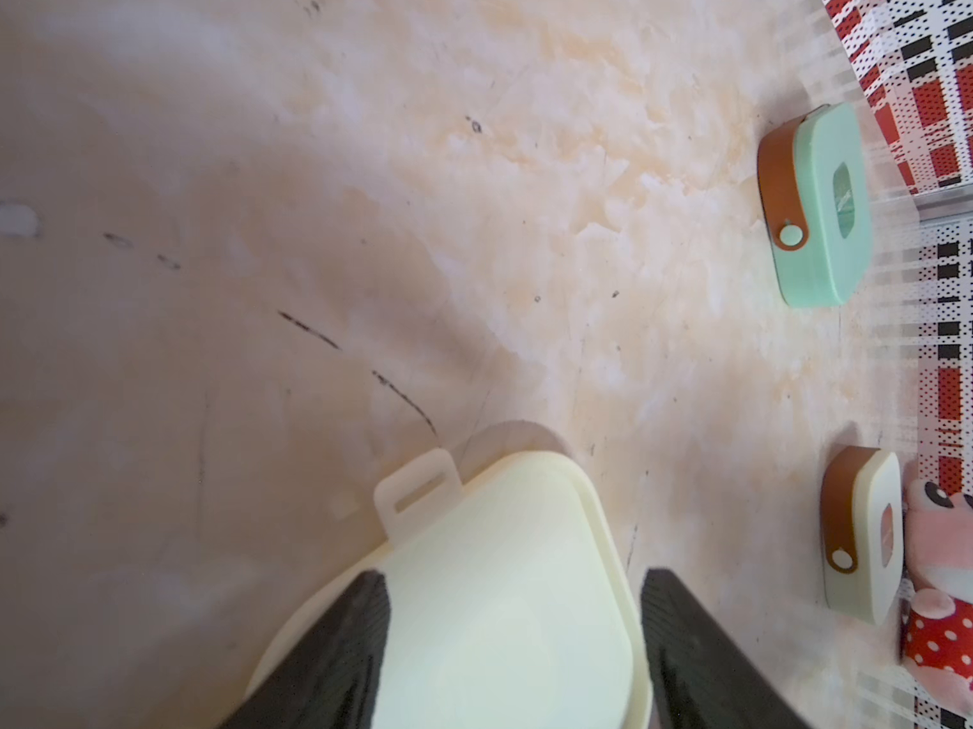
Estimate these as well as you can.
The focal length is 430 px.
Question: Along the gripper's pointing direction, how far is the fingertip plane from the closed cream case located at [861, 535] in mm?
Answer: approx. 144 mm

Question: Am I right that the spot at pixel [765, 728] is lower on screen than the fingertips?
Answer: yes

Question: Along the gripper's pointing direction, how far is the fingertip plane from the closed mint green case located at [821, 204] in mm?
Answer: approx. 184 mm

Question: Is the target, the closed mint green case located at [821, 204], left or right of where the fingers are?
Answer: right

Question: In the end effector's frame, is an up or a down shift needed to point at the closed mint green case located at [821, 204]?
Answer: up

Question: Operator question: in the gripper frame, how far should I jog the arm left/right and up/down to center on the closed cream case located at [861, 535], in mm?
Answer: right 236 mm; down 149 mm

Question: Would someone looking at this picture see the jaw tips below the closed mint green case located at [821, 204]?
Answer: yes

